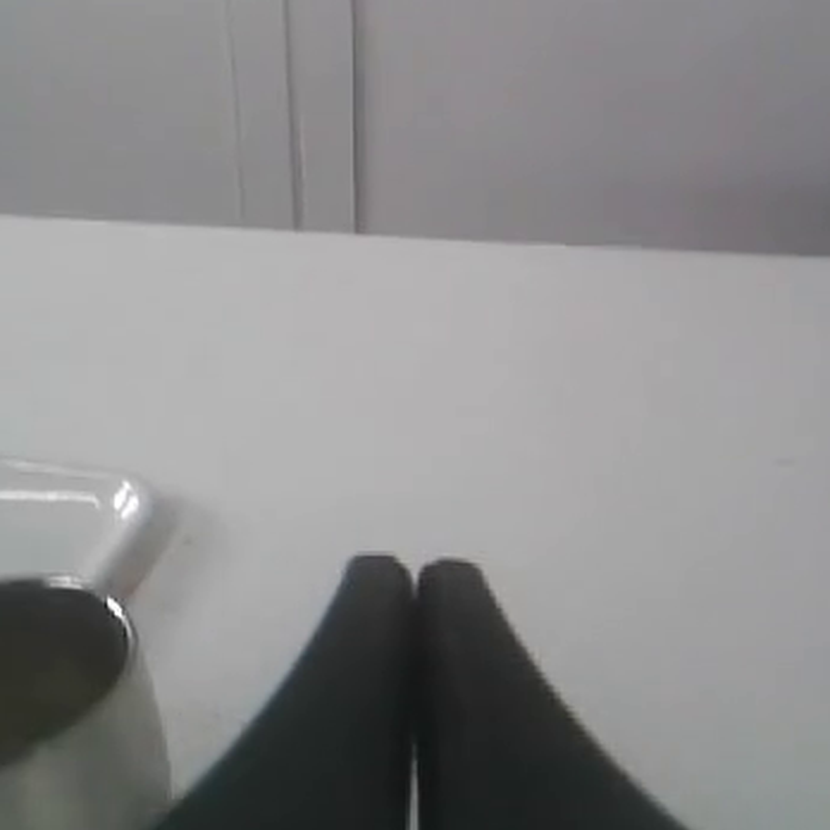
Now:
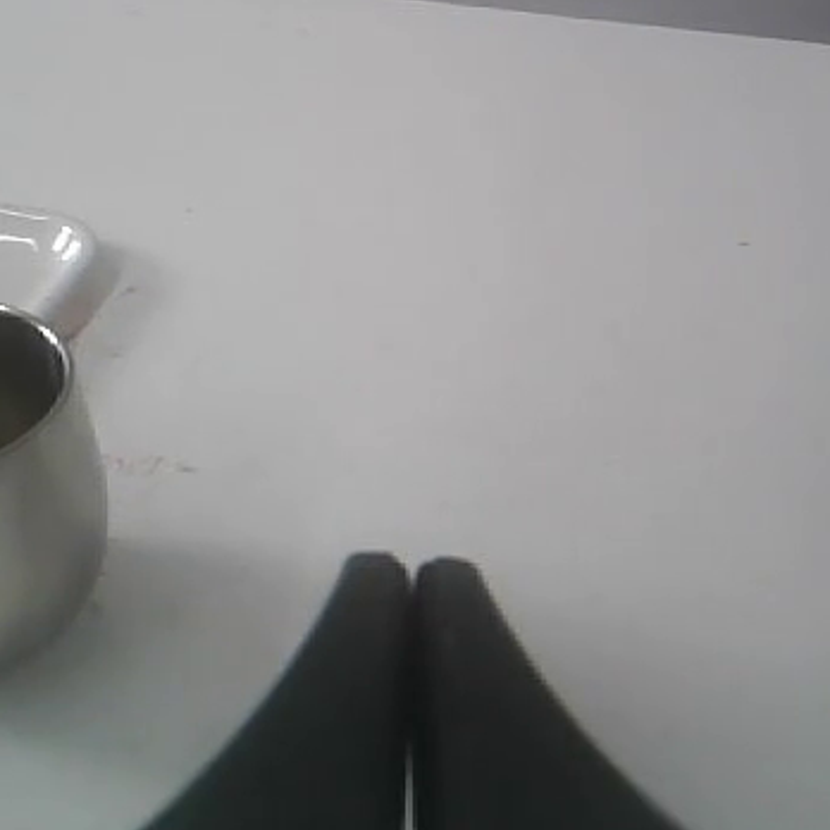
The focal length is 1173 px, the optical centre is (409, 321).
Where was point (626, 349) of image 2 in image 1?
[671, 577]
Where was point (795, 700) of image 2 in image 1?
out of view
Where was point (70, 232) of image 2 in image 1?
[129, 488]
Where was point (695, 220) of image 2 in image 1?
[729, 441]
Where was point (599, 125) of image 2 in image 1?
[629, 351]
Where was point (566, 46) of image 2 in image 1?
[592, 275]
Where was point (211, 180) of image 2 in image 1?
[260, 427]
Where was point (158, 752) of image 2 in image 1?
out of view
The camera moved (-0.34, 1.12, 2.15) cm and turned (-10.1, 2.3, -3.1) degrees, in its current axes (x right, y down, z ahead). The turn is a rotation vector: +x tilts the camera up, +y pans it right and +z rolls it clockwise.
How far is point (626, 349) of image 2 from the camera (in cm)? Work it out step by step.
In image 1: (671, 577)
Lens distortion: small
Without the rotation = (671, 577) rotated by (10.1, -2.3, 3.1) degrees = (608, 377)
Shift in y = 377 − 349 = 28 px
Pixels from centre = 377 − 321 = 56 px
Depth = (focal length × move down − pixels from centre × move ahead) / shift = (1173 × 1.12 − 56 × 2.15) / 28 = (1313.76 − 120.4) / 28 = 1193.36 / 28 = 42.6 cm
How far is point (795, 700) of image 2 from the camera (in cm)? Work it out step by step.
In image 1: out of view, so can't triangulate
Estimated depth ≈ 30.9 cm
